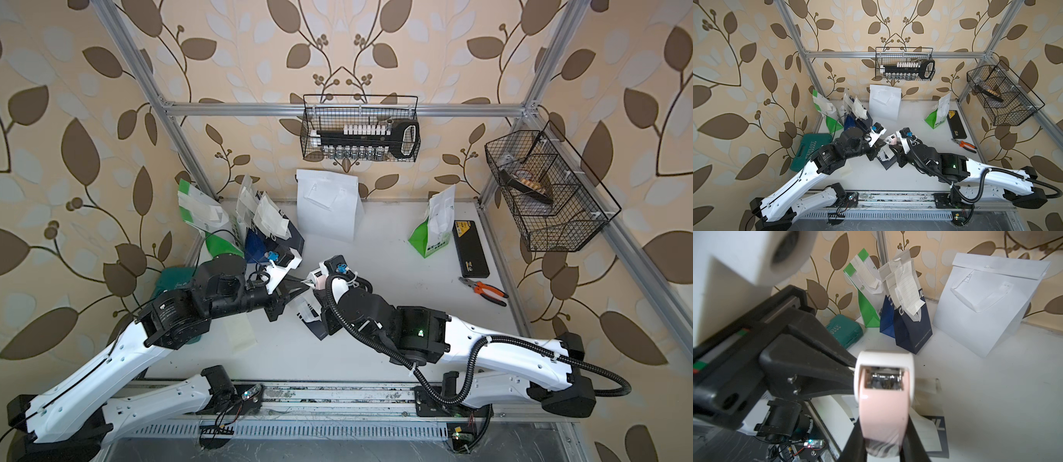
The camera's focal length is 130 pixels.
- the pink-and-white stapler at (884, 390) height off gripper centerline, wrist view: Up by 0.039 metres.
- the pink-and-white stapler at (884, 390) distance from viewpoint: 0.065 metres.
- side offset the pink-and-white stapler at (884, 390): Right by 0.001 metres.
